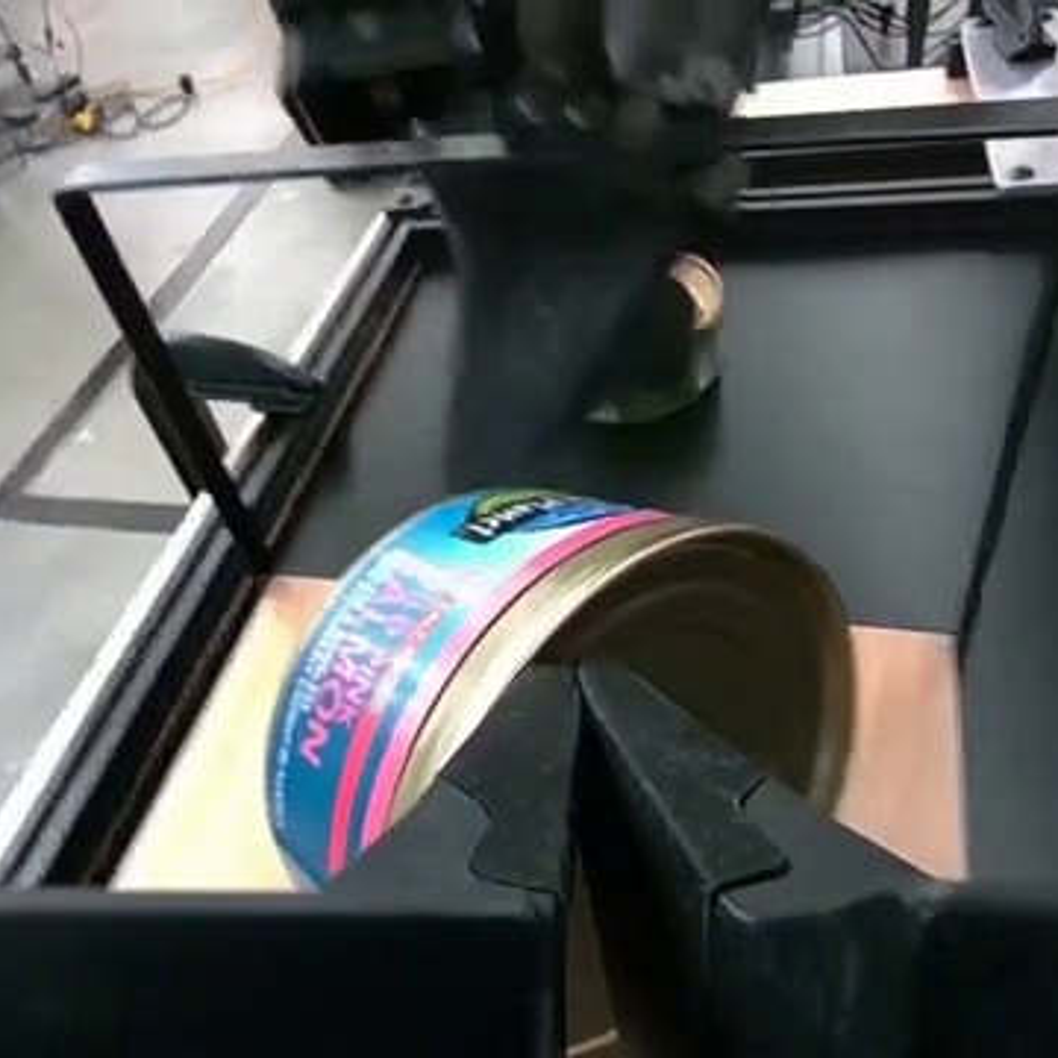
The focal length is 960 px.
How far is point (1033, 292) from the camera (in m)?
0.387
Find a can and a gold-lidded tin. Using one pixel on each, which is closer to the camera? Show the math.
Can: at (530, 574), depth ~ 11.9 cm
Gold-lidded tin: at (668, 377), depth ~ 37.0 cm
Depths: 11.9 < 37.0
Closer to the camera: can
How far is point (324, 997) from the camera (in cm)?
3.4
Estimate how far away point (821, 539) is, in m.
0.324
